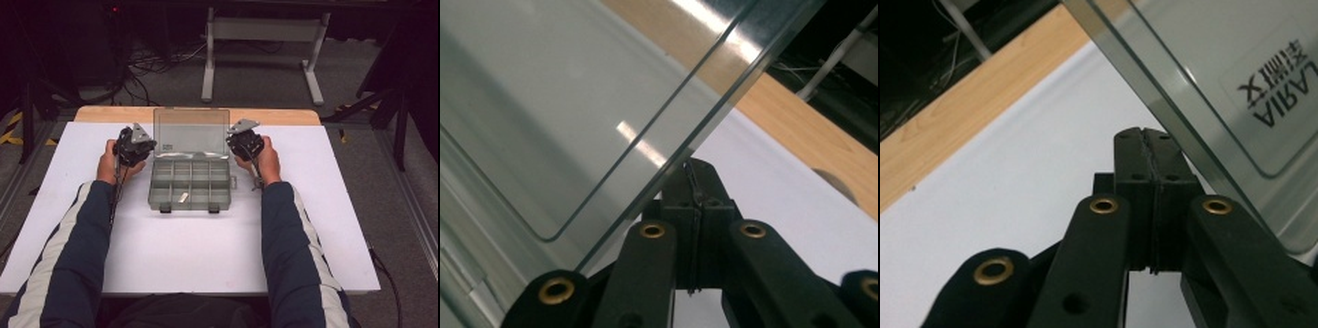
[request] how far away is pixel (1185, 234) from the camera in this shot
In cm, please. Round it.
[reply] 8
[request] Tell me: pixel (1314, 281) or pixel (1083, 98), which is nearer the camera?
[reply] pixel (1314, 281)
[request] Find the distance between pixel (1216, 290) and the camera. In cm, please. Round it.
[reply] 7
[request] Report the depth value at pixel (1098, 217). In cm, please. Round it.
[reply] 7
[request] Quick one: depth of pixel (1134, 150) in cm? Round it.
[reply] 10
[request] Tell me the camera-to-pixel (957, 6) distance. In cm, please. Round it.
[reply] 132
